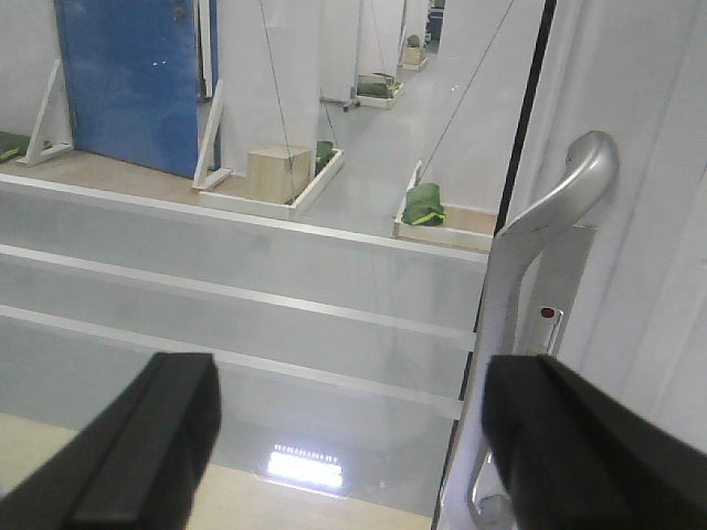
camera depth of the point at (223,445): 52.0 cm
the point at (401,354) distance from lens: 43.4 cm
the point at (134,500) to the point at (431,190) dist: 33.6 cm
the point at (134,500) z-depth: 7.5 cm
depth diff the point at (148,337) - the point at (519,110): 12.2 cm
